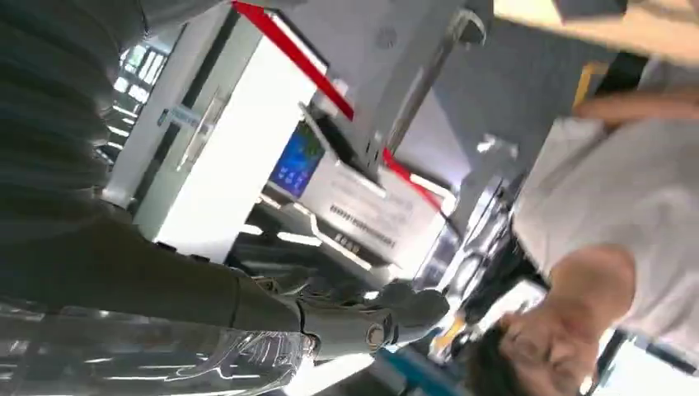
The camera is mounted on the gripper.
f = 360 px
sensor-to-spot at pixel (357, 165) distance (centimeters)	136
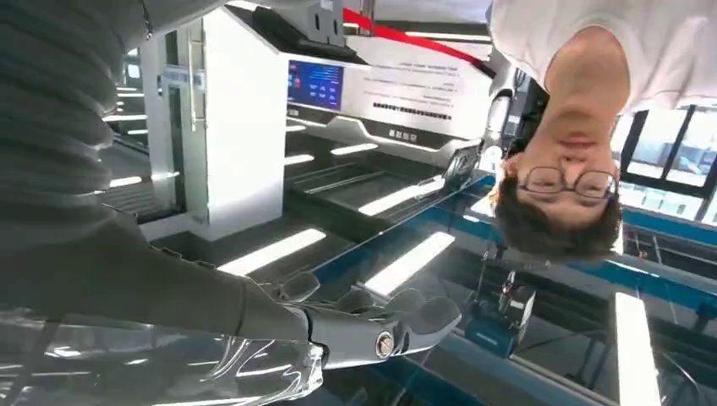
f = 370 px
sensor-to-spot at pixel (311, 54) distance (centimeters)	118
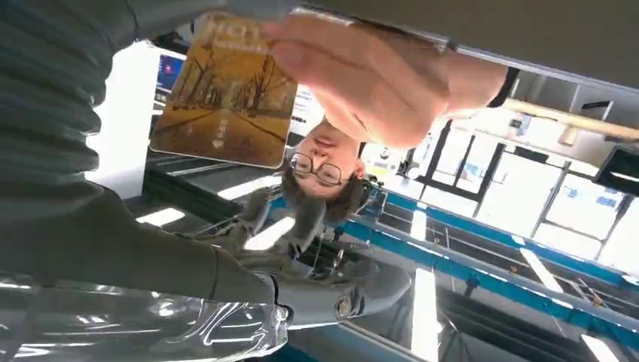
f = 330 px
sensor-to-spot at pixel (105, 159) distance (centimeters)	308
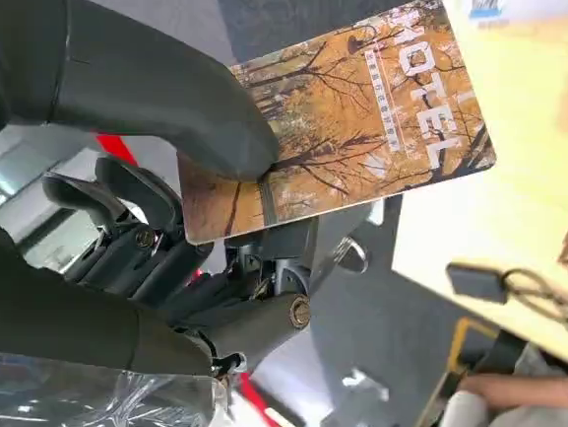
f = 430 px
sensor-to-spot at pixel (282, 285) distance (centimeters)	14
